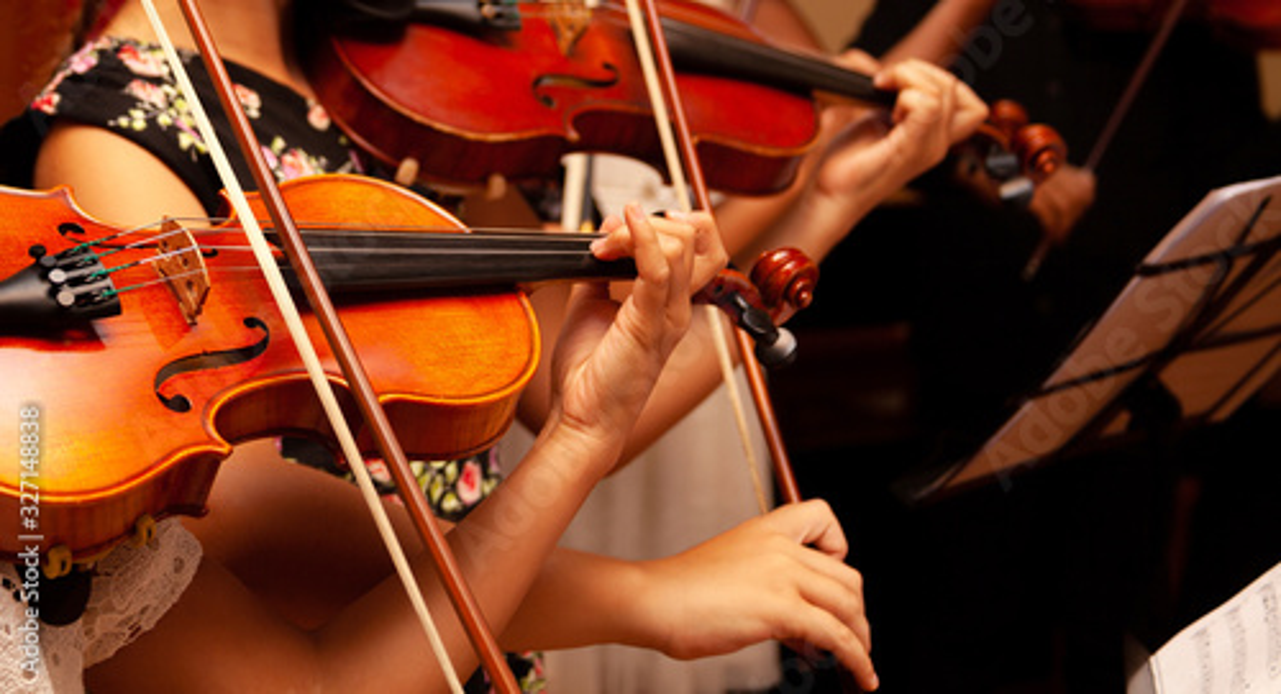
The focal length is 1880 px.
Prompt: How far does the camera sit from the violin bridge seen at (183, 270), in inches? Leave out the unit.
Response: 25.3

